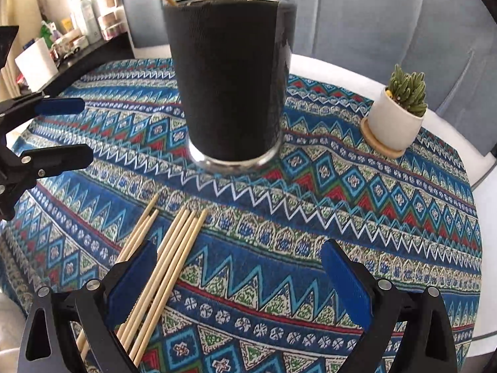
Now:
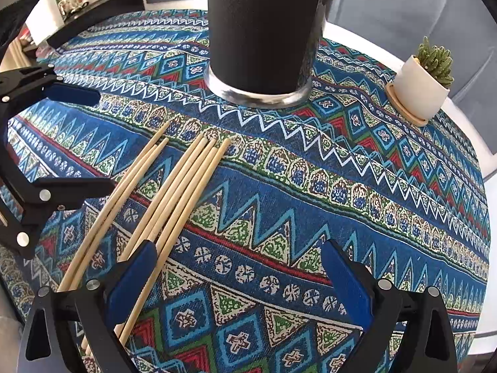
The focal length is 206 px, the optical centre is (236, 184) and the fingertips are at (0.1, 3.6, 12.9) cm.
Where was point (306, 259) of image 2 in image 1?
[272, 305]
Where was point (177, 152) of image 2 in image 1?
[166, 222]
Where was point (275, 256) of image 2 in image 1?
[246, 303]
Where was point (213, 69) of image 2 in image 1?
[191, 138]
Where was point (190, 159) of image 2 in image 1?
[177, 228]
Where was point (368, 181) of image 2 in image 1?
[331, 232]
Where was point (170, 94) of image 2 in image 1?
[157, 165]
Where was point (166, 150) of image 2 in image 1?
[157, 220]
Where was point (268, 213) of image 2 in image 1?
[239, 270]
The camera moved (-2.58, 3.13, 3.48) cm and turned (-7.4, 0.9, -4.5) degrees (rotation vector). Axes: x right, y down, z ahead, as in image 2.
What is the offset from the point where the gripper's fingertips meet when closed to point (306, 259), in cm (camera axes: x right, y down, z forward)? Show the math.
In image 1: (272, 305)
Lens distortion: large, but it mostly cancels out here
With the camera's turn undone = (272, 305) rotated by (7.4, -0.9, 4.5) degrees = (259, 273)
Shift in x = 259 − 306 = -47 px
Pixels from centre = 259 − 236 = 23 px
Depth = (focal length × move right − pixels from centre × move ahead) ÷ shift = (206 × (-2.58) − 23 × 3.48) ÷ (-47) = (-531.48 − 80.04) ÷ (-47) = -611.52 ÷ (-47) = 13.0 cm
Right of the camera ≈ 4.9 cm
Down from the camera ≈ 5.2 cm
Offset = (right, down, depth) − fingertips = (4.9, 5.2, 13.0) − (0.1, 3.6, 12.9) = (4.8, 1.6, 0.1) cm
Would the fingertips close on that exact spot? maybe
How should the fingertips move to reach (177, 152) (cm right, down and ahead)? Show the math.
In image 1: (166, 222)
Lens distortion: too large to triangulate
Depth by eye ≈ 15.3 cm
Right of the camera ≈ -4.6 cm
Down from the camera ≈ -2.5 cm
Offset = (right, down, depth) − fingertips = (-4.6, -2.5, 15.3) − (0.1, 3.6, 12.9) = (-4.7, -6.1, 2.4) cm
Would the fingertips close on that exact spot? no
